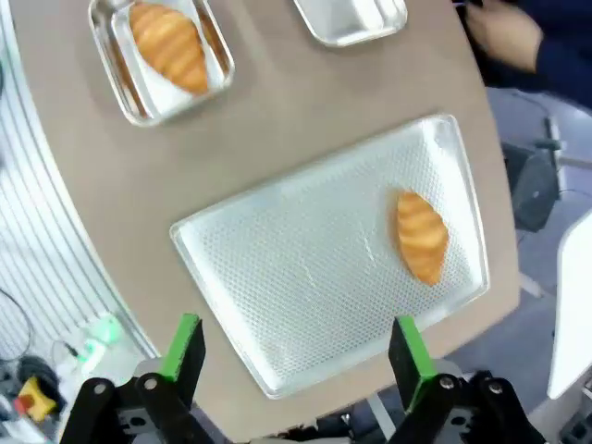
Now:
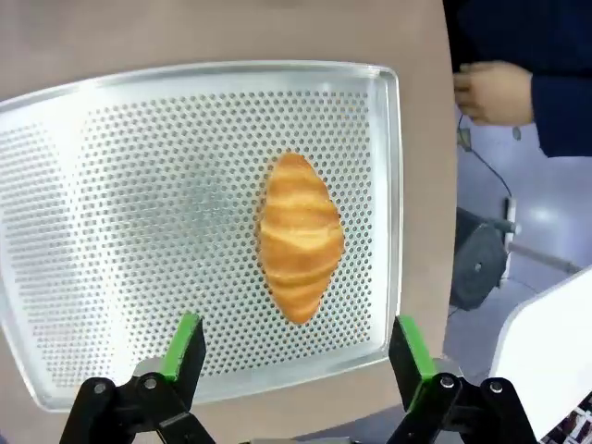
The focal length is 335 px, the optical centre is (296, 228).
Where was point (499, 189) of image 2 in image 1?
[538, 111]
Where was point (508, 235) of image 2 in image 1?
[556, 152]
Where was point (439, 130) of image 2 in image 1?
[485, 137]
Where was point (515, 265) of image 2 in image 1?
[569, 178]
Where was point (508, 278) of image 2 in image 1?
[566, 190]
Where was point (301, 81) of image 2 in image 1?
[397, 141]
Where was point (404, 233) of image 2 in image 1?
[478, 211]
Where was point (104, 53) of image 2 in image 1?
[268, 160]
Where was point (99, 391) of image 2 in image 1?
on the gripper
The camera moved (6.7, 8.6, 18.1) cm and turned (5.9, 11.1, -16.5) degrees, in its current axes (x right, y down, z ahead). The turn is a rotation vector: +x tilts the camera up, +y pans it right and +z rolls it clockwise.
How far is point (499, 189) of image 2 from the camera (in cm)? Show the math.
Match in image 1: (538, 111)
Lens distortion: too large to triangulate
Depth ≈ 154.1 cm
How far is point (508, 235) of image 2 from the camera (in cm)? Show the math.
Match in image 1: (556, 152)
Lens distortion: too large to triangulate
Depth ≈ 156.4 cm
